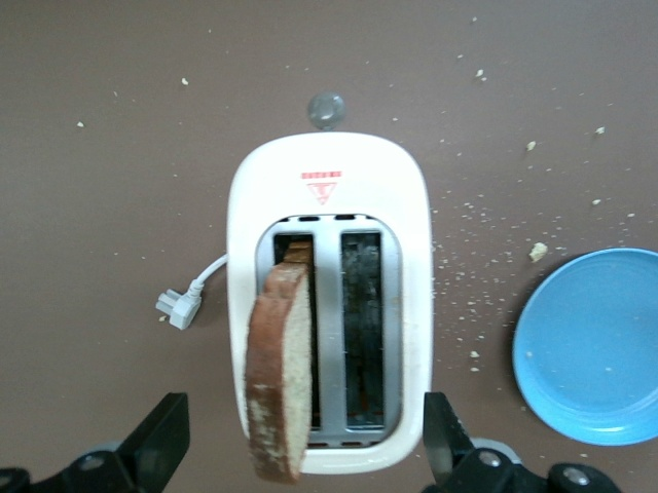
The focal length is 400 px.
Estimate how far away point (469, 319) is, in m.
0.407
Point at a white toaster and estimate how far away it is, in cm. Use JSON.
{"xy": [329, 185], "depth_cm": 23.6}
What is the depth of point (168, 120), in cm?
39.2
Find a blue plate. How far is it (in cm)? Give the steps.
Pixel: (591, 344)
Edge pixels: (585, 255), (585, 442)
Size in pixels = 442 − 255 = 187 px
Real size ≈ 18.8 cm
Depth = focal length × real size / size in pixels = 400 × 18.8 / 187 = 40.2 cm
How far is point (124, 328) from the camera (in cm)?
41.6
